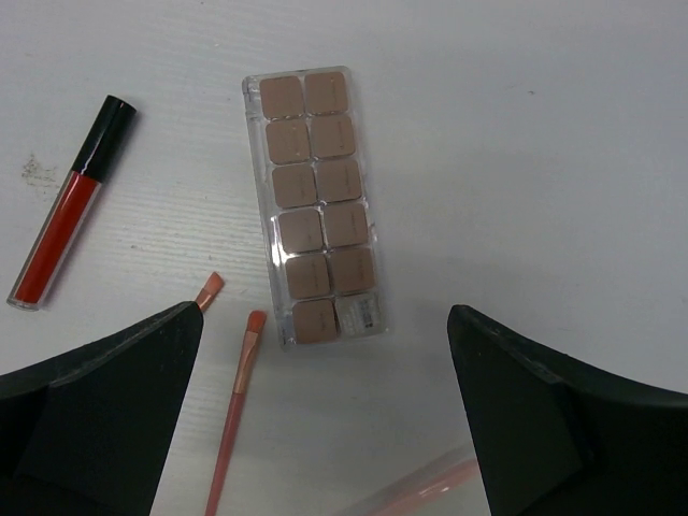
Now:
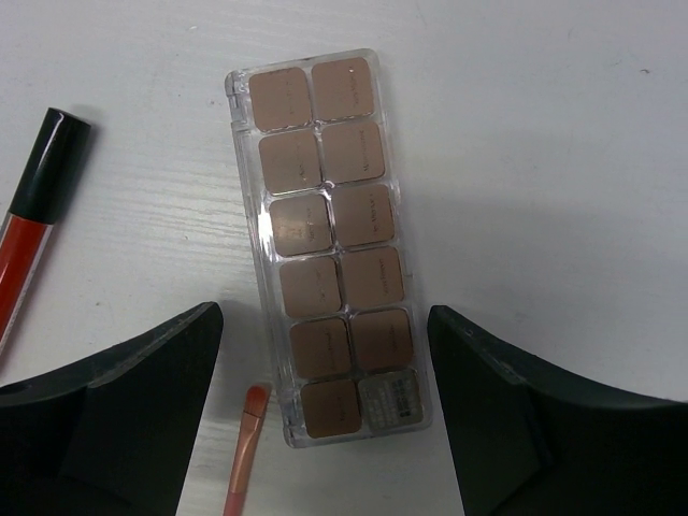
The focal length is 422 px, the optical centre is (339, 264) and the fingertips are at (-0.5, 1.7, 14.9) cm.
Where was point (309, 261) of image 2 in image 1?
[300, 211]
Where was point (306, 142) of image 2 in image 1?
[300, 128]
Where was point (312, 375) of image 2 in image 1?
[301, 296]
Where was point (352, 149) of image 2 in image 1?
[332, 134]
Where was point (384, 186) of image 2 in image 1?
[354, 161]
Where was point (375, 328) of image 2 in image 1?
[348, 262]
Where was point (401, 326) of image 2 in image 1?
[366, 261]
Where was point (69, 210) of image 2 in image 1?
[115, 173]
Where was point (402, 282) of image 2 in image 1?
[367, 229]
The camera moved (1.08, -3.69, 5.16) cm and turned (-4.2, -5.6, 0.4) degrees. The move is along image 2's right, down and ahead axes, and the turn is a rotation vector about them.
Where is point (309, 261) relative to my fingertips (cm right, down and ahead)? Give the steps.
In image 1: (300, 211)
Lens distortion: small
Corrected for the turn = (300, 211) rotated by (4.2, 5.6, -0.4) degrees = (341, 180)
Parallax in y = 180 − 261 = -81 px
Pixels from centre = 180 − 264 = -84 px
Depth = (focal length × move down − pixels from centre × move ahead) ÷ parallax = (422 × (-3.69) − (-84) × 5.16) ÷ (-81) = (-1557.18 − (-433.44)) ÷ (-81) = -1123.74 ÷ (-81) = 13.9 cm
Right of the camera = (x − centre x) × depth ÷ focal length = (309 − 339) × 13.9 ÷ 422 = -1.0 cm
Down from the camera = (y − centre y) × depth ÷ focal length = (261 − 264) × 13.9 ÷ 422 = -0.1 cm
From the fingertips = (right, down, depth) − fingertips = (-1.0, -0.1, 13.9) − (-0.5, 1.7, 14.9) = (-0.5, -1.8, -1.0) cm
If I closed now, would that point be between the fingertips? no
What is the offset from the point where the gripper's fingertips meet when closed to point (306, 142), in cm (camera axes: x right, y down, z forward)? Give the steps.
In image 1: (300, 128)
Lens distortion: small
Corrected for the turn = (300, 128) rotated by (4.2, 5.6, -0.4) degrees = (340, 94)
Parallax in y = 94 − 142 = -48 px
Pixels from centre = 94 − 264 = -170 px
Depth = (focal length × move down − pixels from centre × move ahead) ÷ parallax = (422 × (-3.69) − (-170) × 5.16) ÷ (-48) = (-1557.18 − (-877.2)) ÷ (-48) = -679.98 ÷ (-48) = 14.2 cm
Right of the camera = (x − centre x) × depth ÷ focal length = (306 − 339) × 14.2 ÷ 422 = -1.1 cm
Down from the camera = (y − centre y) × depth ÷ focal length = (142 − 264) × 14.2 ÷ 422 = -4.1 cm
From the fingertips = (right, down, depth) − fingertips = (-1.1, -4.1, 14.2) − (-0.5, 1.7, 14.9) = (-0.6, -5.8, -0.7) cm
If I closed now, would that point be between the fingertips? no
